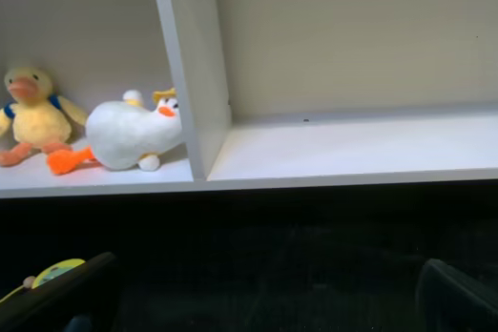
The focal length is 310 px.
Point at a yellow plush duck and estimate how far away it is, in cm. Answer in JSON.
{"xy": [37, 110], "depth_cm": 40.7}
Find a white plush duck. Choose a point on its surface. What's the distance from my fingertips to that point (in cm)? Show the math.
Where the fingertips would meet: pixel (271, 261), depth ~ 9.9 cm
White plush duck: pixel (133, 134), depth ~ 32.7 cm
Forward = object depth - fingertip depth = 32.7 - 9.9 = 22.8 cm
Right of the fingertips ~ -14.4 cm
Down from the fingertips ~ -6.3 cm
Distance = sqrt(forward**2 + right**2 + down**2) = sqrt(22.8**2 + (-14.4)**2 + (-6.3)**2) = 27.7 cm
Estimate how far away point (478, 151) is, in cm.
32.7
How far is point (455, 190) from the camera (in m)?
0.42
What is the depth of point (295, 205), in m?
0.42
